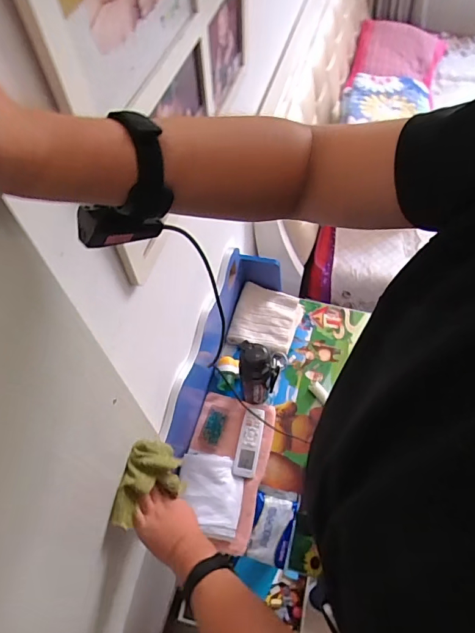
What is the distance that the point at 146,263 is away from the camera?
1.905ft

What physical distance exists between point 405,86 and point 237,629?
1692mm

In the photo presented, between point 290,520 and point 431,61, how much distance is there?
6.702 feet

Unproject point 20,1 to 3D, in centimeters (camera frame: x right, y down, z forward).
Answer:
(-15.7, -22.8, 31.1)

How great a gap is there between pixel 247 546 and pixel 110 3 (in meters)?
0.931

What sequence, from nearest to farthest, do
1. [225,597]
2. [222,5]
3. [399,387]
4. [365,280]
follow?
[399,387], [225,597], [222,5], [365,280]

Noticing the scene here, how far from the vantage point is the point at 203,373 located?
1.089 m

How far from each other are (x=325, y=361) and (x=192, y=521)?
603 millimetres

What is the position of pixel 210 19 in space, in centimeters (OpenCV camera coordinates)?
(-4.0, -44.0, 63.6)

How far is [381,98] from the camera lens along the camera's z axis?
1.520 m

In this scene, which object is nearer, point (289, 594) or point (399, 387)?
point (399, 387)

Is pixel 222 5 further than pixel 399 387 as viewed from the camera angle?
Yes

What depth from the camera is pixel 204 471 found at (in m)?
0.946

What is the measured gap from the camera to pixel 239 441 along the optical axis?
3.290ft

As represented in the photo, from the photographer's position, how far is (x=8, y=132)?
23.8cm

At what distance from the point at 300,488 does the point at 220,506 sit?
0.637ft

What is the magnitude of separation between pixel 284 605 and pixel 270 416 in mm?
689

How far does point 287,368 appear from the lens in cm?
113.1

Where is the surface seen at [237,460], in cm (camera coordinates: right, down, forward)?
(-0.1, 32.6, 97.3)

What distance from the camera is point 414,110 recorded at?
1516mm

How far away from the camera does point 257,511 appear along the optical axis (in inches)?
37.10

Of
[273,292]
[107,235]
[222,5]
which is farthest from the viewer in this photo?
[273,292]

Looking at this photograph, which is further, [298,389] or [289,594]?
[289,594]
